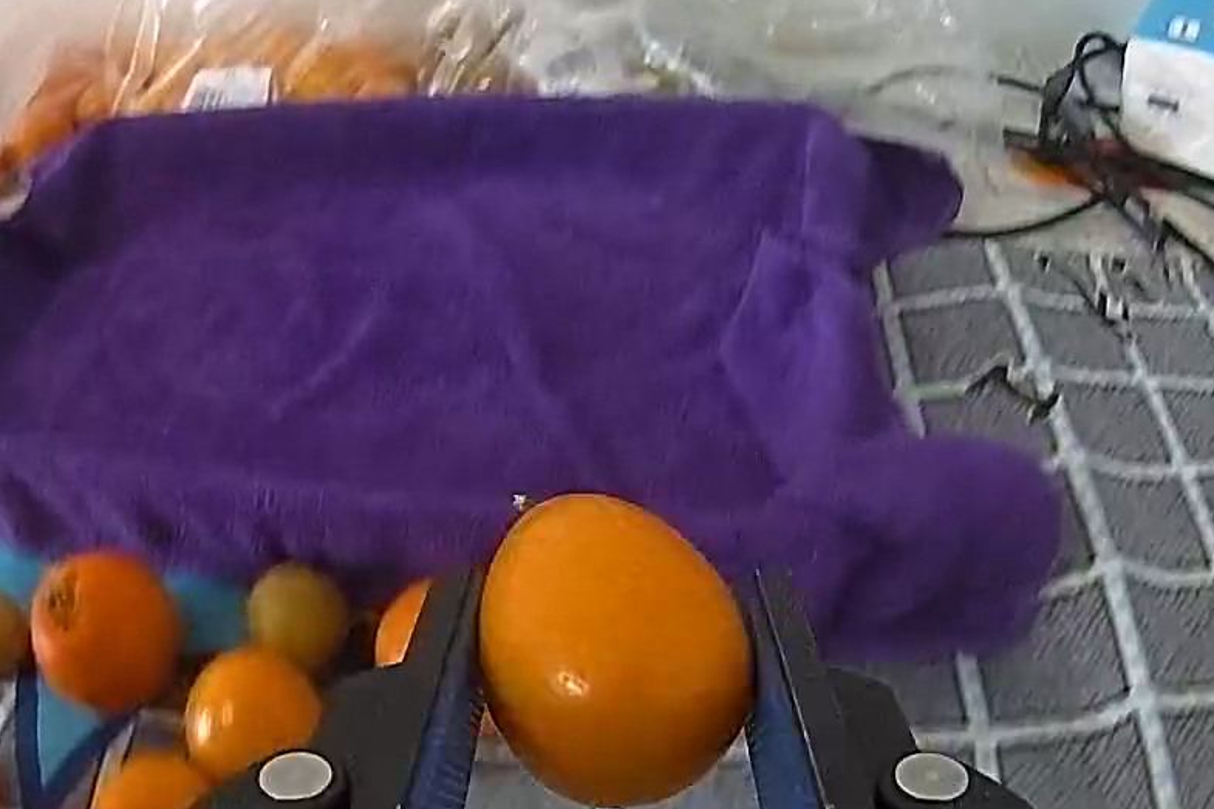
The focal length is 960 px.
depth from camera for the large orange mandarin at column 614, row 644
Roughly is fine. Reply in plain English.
From the viewpoint of this photo, the large orange mandarin at column 614, row 644 is 4 inches away.
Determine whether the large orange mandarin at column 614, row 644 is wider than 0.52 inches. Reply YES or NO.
YES
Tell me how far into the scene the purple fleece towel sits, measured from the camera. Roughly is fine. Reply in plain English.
Looking through the camera, the purple fleece towel is about 13 inches away.
